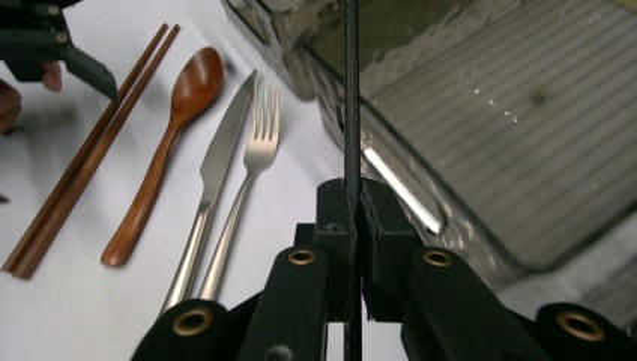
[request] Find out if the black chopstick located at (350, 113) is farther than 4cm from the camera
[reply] Yes
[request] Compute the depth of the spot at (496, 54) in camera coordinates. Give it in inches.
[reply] About 10in from the camera.
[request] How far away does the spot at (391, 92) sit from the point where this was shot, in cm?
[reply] Around 24cm.
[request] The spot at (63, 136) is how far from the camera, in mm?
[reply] Roughly 280mm.
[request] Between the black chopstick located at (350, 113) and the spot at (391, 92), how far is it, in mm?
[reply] Roughly 155mm.
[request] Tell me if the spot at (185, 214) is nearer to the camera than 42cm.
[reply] Yes
